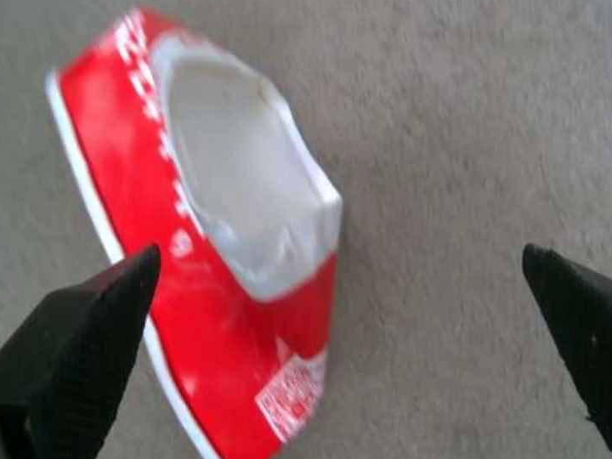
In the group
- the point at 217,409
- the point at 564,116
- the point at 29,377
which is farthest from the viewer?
the point at 564,116

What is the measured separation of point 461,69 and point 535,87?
0.043 metres

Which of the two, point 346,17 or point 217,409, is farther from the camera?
point 346,17

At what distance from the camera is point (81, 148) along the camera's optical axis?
0.198 metres

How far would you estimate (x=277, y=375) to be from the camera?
188mm

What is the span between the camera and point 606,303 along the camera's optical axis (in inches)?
3.48

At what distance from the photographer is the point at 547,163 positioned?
22.8 centimetres

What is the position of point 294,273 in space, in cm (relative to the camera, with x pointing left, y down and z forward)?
(0.5, 1.4, 16.8)

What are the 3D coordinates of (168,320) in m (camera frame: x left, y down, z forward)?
(0.064, 0.032, 0.190)

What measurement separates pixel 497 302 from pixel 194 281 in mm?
153

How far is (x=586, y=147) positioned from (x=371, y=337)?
0.479ft

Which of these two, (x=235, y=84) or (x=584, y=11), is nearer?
(x=235, y=84)

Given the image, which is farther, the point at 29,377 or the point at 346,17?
the point at 346,17

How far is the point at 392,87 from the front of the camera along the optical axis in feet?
0.755

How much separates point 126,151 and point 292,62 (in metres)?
0.094

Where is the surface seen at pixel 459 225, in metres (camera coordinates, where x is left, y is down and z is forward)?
(-0.081, -0.001, 0.219)

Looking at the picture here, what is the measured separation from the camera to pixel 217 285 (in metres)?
0.191

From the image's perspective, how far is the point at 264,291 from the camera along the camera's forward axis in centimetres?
15.9

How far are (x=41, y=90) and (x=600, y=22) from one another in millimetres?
315

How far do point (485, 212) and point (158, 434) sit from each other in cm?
18.6

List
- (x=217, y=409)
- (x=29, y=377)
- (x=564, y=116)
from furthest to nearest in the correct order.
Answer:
(x=564, y=116)
(x=217, y=409)
(x=29, y=377)

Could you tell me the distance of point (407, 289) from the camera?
21.2cm

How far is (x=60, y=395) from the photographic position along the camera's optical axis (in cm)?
7.3
